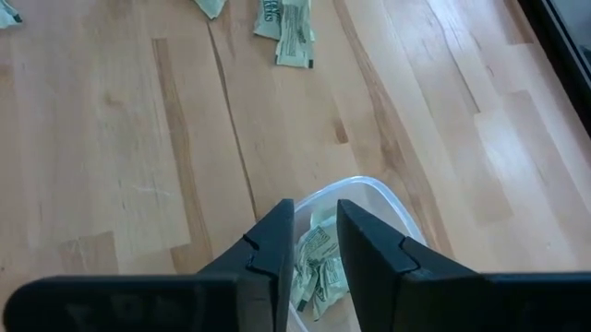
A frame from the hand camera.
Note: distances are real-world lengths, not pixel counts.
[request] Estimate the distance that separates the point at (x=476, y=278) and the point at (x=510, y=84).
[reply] 0.344 m
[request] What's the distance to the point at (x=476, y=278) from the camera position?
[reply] 0.042 m
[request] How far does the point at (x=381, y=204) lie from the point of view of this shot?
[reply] 0.228 m
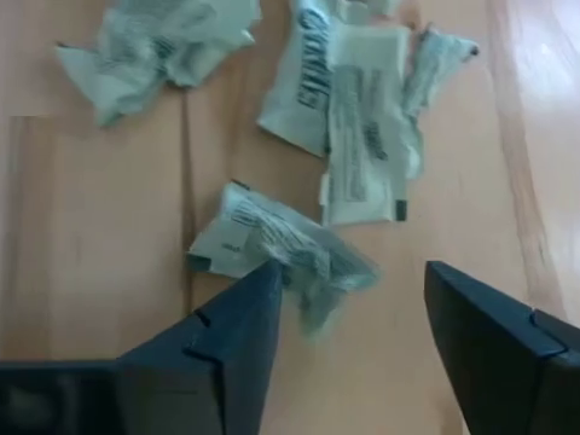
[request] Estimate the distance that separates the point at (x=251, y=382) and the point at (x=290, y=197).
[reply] 0.062 m
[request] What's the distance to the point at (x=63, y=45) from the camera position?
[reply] 0.115 m
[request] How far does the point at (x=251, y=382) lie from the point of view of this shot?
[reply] 0.077 m
